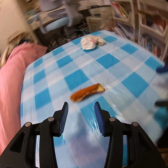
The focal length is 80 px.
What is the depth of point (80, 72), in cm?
22.7
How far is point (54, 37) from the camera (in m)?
1.299
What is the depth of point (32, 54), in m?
0.501
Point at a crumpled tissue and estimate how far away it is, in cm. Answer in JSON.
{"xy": [92, 42], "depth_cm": 26.9}
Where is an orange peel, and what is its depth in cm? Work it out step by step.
Position in the image: (87, 92)
Edges: (70, 99), (102, 86)
Apparent size = √((102 - 70)² + (99 - 86)²) = 35 px
Physical size ≈ 7.6 cm
Depth = focal length × physical size / apparent size = 80 × 7.6 / 35 = 17.4 cm
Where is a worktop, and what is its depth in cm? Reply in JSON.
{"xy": [130, 82], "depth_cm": 16.3}
